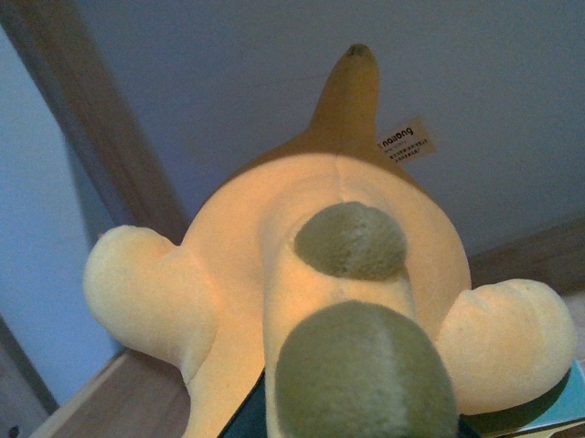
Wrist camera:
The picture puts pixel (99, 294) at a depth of 5.1 inches.
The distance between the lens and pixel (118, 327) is 5.0 inches.
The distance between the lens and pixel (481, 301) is 4.9 inches.
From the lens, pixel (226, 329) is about 4.4 inches away.
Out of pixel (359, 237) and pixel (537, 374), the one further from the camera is pixel (537, 374).
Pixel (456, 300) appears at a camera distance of 4.9 inches.
